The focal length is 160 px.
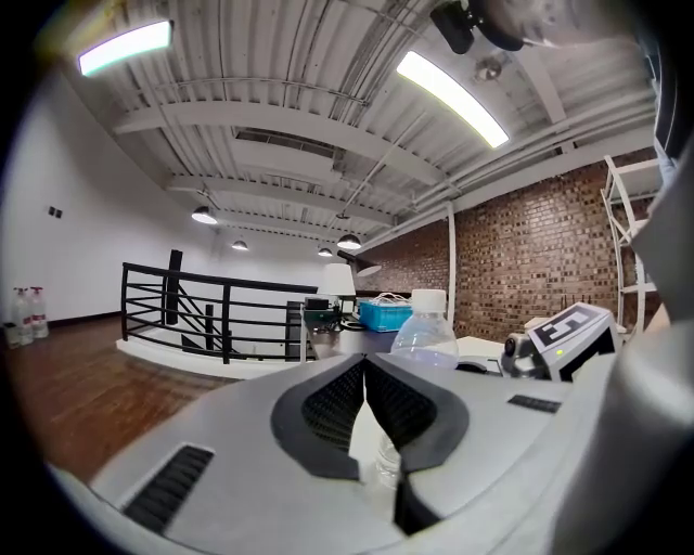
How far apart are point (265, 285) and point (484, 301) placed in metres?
2.55

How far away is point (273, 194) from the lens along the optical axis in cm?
279.8

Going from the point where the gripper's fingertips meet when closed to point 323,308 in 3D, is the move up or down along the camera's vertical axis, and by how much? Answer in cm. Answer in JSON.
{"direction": "down", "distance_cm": 17.8}

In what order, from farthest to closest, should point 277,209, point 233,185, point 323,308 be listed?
point 277,209 > point 233,185 > point 323,308

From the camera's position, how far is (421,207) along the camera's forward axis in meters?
2.64

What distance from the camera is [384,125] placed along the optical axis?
1520mm

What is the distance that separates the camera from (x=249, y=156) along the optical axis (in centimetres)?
167.1

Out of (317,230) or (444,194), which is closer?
(444,194)

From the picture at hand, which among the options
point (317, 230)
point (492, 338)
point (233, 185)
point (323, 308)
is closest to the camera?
point (323, 308)

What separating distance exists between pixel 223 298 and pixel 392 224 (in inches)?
139.40

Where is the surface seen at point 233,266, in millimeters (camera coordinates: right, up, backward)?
(-3489, 244, -4097)

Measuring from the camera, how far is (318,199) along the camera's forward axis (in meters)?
3.14

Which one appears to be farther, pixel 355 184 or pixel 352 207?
pixel 352 207

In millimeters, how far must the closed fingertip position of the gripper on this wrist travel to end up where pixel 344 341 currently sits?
608

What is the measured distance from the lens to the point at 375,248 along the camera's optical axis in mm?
4491

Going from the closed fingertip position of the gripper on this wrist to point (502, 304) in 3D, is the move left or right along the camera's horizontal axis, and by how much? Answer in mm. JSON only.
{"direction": "right", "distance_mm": 1773}

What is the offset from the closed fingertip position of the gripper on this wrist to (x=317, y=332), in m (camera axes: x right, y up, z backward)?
(-0.190, -0.228, -0.650)

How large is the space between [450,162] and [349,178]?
154.2 cm

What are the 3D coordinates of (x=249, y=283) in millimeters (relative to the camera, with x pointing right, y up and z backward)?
(-985, -84, -1387)

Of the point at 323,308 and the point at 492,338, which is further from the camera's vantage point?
the point at 492,338

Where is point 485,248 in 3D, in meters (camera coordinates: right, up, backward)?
(1.758, 0.348, -1.847)

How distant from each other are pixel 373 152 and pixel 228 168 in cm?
252.9

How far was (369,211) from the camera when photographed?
354.5 cm

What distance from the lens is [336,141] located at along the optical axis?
1579 mm

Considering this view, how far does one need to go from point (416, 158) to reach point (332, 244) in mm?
3710

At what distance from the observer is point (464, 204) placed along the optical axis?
2.16 meters

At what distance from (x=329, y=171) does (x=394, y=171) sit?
41.03 inches
